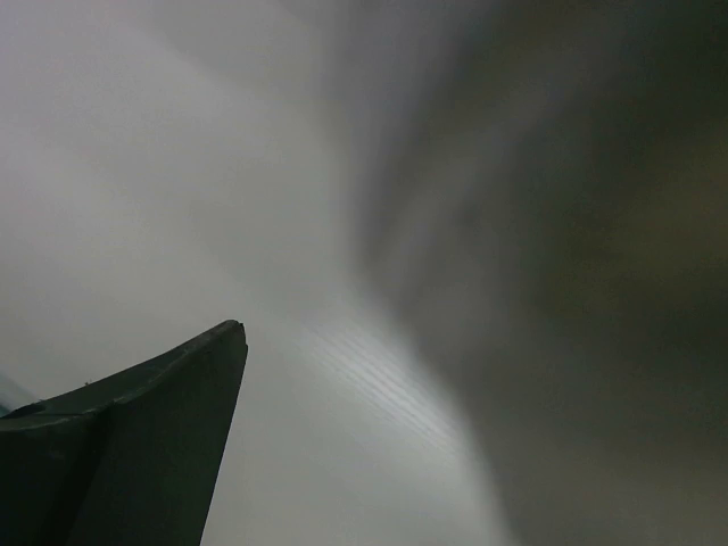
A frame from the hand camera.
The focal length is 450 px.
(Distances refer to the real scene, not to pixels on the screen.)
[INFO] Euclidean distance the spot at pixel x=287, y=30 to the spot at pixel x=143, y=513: 249 millimeters
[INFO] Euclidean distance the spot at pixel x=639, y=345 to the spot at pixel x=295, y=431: 226 millimeters
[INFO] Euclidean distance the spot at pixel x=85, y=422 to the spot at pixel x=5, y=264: 311 millimeters
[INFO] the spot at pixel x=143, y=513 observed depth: 85 millimeters
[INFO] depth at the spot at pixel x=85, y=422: 68 millimeters
